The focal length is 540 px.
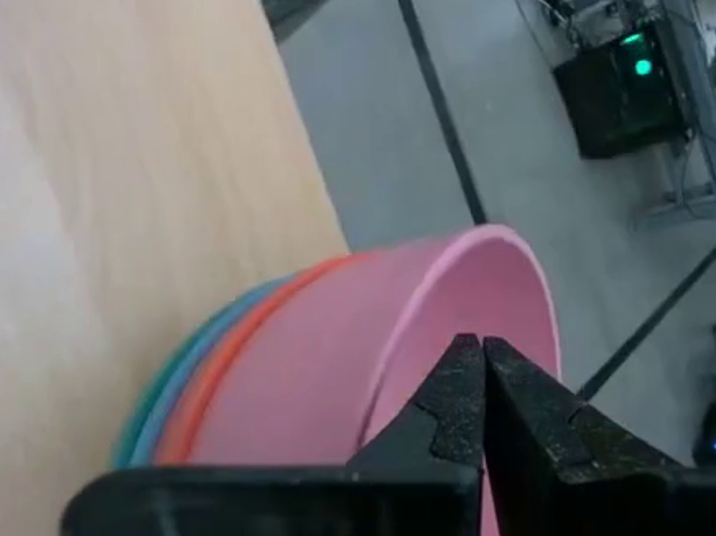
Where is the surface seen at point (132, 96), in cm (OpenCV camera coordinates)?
(-9.4, -7.3, 23.7)

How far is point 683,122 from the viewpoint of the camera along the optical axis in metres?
2.119

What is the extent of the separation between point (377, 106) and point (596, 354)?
143.2 centimetres

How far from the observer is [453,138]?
1.882 m

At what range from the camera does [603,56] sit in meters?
2.247

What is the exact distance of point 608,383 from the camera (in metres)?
2.215

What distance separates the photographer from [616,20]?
8.165 ft

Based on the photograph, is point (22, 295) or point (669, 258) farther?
point (669, 258)

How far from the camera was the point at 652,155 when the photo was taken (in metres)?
2.909

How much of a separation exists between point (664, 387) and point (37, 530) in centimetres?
293.5

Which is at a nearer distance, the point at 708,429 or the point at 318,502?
the point at 318,502

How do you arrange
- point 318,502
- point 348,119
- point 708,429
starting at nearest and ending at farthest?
point 318,502, point 348,119, point 708,429

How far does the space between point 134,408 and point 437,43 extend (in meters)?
1.945

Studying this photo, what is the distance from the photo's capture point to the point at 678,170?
279.3cm

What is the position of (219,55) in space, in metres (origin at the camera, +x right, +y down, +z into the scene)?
(-0.066, -0.103, 0.267)

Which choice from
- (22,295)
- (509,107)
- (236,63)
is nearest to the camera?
(22,295)

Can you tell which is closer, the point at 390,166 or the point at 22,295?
the point at 22,295

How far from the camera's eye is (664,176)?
2.889 m

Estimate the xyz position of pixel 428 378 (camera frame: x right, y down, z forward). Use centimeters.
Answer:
(1.1, 1.7, 8.3)

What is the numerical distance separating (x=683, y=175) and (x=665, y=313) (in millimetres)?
785

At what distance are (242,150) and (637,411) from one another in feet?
8.499

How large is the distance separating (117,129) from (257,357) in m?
0.133

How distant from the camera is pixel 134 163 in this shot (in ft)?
0.765
